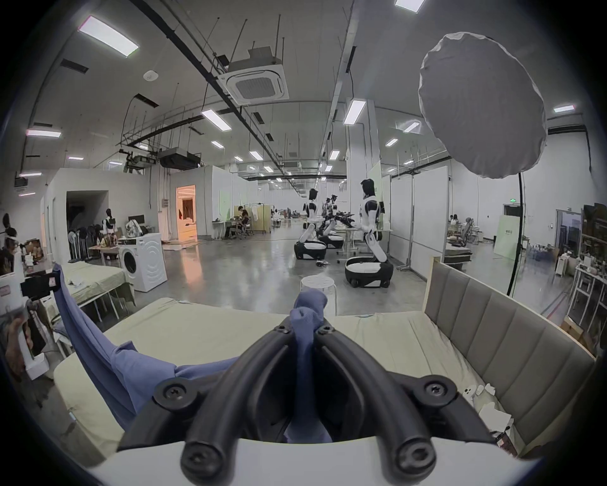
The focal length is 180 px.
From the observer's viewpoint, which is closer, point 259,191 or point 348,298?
point 348,298

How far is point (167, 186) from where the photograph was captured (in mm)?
6346

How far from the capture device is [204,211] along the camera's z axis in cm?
677.0

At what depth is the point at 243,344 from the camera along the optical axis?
2.520 ft

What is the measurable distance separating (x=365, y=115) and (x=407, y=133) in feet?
9.38

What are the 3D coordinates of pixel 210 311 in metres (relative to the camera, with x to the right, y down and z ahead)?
(-0.621, 0.451, 1.042)

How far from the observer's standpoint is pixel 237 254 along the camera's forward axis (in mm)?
4689

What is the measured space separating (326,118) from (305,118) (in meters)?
0.87

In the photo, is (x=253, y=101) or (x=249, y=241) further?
(x=249, y=241)

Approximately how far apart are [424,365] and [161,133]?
9258 mm

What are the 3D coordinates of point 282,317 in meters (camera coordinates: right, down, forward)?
(-0.130, 0.456, 1.038)

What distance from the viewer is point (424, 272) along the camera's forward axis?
253.8cm

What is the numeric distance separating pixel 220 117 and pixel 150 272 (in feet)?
12.10

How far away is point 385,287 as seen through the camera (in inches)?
95.93

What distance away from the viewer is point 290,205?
8050mm

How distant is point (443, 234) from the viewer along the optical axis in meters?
2.03

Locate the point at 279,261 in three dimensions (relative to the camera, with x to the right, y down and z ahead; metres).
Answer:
(-0.555, 0.413, 4.115)

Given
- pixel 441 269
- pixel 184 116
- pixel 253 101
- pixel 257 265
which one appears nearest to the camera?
pixel 441 269

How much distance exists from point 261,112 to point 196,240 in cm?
592.6

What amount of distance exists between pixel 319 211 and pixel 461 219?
8691 mm

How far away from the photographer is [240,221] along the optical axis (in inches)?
284.80

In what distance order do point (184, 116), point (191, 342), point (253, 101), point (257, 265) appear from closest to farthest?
point (191, 342) < point (253, 101) < point (257, 265) < point (184, 116)

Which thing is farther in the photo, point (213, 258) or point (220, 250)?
point (220, 250)
